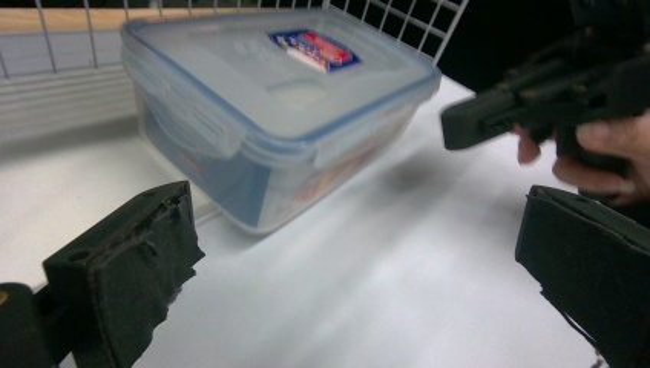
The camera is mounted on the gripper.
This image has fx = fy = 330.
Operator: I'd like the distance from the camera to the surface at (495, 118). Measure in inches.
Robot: 7.1
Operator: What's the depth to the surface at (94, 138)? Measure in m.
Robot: 0.194
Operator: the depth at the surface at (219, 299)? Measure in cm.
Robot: 16.1
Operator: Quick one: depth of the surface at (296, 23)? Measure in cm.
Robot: 24.1
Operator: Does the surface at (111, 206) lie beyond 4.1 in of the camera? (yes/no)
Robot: Yes.
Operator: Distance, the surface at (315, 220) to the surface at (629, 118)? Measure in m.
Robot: 0.186
